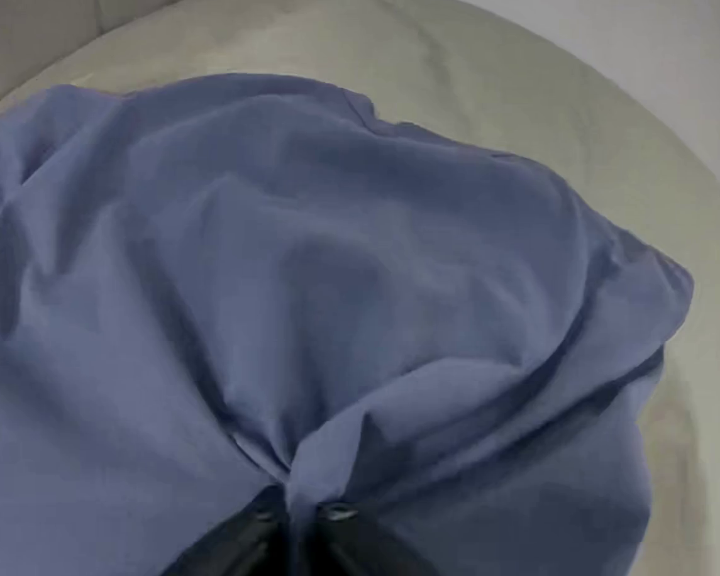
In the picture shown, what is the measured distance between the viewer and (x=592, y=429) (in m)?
0.149

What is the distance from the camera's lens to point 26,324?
10.6cm

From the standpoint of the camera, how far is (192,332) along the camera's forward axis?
0.413 ft

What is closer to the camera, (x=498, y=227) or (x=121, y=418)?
(x=121, y=418)

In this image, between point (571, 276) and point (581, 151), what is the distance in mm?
205

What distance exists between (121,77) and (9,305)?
222 mm

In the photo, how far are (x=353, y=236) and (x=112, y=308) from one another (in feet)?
0.342

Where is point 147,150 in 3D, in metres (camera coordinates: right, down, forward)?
(-0.104, -0.074, 0.153)

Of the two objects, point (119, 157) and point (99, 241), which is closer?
point (99, 241)

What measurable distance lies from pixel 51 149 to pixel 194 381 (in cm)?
16.1

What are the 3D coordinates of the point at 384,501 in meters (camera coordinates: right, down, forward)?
(0.012, 0.081, 0.121)

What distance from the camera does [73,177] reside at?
0.133m

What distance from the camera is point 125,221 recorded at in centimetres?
13.5

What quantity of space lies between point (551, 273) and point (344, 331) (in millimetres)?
111

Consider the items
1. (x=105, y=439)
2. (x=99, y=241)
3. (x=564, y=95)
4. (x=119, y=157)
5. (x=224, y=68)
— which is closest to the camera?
(x=105, y=439)

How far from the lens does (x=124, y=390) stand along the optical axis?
106mm

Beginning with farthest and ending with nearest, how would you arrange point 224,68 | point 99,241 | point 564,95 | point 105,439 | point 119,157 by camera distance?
point 564,95 > point 224,68 > point 119,157 > point 99,241 > point 105,439

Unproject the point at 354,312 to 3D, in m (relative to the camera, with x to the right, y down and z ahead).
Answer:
(-0.002, 0.010, 0.142)

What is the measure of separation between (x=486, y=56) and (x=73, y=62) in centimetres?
46.6

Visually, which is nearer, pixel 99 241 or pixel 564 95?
pixel 99 241

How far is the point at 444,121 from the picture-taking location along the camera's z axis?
0.800 ft

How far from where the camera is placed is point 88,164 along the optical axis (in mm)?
139

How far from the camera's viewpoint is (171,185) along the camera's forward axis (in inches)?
5.92
